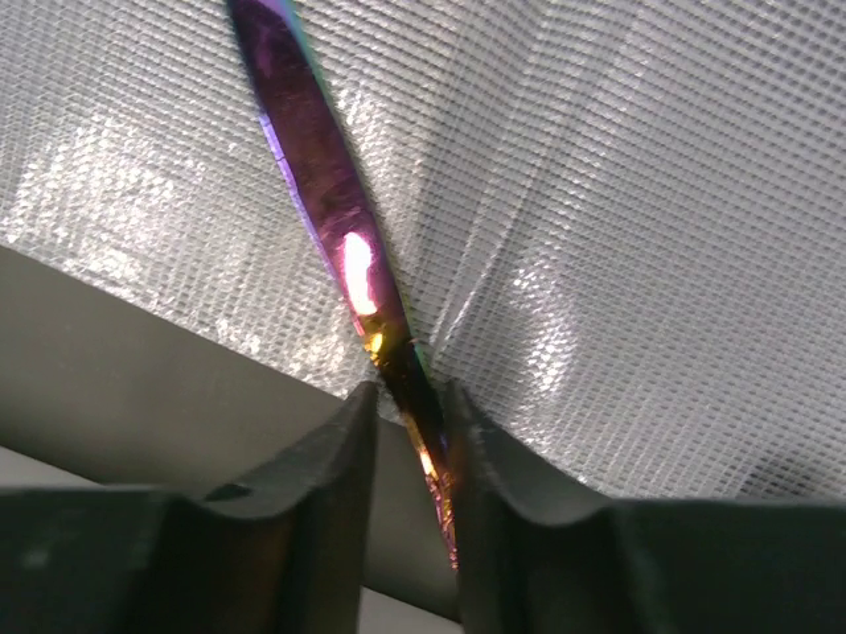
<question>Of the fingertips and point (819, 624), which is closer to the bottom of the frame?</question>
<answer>Point (819, 624) is closer to the bottom edge than the fingertips.</answer>
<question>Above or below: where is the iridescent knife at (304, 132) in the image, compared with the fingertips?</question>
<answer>In the image, the iridescent knife at (304, 132) is above the fingertips.</answer>
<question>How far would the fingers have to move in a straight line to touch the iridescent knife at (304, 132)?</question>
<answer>The fingertips are 76 mm from the iridescent knife at (304, 132).</answer>
